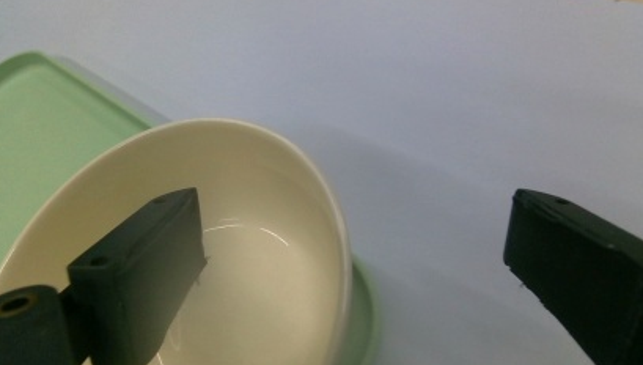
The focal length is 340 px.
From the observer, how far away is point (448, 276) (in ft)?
0.485

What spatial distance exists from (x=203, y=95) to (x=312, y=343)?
0.176 metres

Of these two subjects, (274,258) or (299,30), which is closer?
(274,258)

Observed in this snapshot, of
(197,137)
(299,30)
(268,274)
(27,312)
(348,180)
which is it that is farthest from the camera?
(299,30)

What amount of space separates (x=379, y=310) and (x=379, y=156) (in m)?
0.080

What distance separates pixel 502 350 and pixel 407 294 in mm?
40

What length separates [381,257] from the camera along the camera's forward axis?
6.21 inches

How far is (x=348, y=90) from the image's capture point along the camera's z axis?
0.210 metres

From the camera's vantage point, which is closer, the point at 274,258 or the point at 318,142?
the point at 274,258

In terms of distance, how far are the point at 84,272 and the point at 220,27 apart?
0.841 feet

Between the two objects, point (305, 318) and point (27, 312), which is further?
point (305, 318)

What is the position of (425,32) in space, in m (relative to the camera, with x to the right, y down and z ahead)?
(0.067, -0.098, 0.220)

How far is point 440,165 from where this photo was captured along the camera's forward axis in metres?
0.173

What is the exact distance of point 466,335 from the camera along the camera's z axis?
13.6 centimetres

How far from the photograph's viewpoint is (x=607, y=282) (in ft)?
0.211

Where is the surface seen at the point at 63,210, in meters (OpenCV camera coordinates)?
(-0.098, 0.010, 0.130)

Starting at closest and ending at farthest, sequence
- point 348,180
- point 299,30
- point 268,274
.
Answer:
point 268,274, point 348,180, point 299,30

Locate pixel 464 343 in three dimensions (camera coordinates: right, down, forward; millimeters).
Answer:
(57, 64, 135)

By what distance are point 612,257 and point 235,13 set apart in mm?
288

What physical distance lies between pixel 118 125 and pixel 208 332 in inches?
6.25

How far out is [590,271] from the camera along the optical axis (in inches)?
2.67

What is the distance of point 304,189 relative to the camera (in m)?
0.129

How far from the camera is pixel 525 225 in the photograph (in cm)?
8.5
